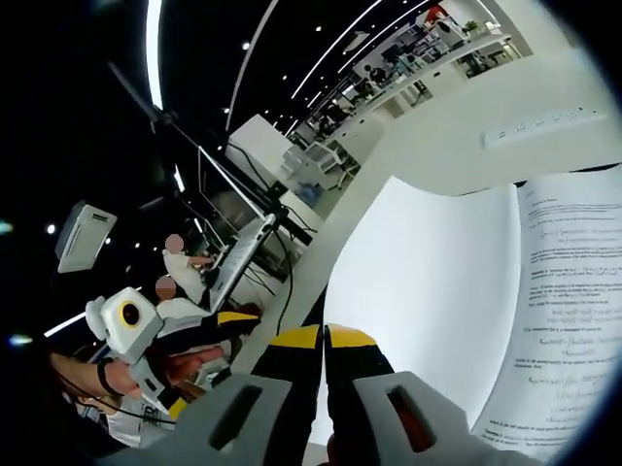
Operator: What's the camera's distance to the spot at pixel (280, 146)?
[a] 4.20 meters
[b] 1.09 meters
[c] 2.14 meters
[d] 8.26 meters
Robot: [a]
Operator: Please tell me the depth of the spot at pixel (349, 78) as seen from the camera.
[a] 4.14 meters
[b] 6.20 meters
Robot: [a]
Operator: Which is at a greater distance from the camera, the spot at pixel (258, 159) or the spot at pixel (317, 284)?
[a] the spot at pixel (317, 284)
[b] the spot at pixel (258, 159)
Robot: [b]
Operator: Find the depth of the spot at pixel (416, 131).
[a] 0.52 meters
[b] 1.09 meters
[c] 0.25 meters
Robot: [a]
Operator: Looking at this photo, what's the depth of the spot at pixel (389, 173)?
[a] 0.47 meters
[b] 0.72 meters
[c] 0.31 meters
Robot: [a]
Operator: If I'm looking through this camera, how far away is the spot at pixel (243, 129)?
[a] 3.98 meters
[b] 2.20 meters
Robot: [a]
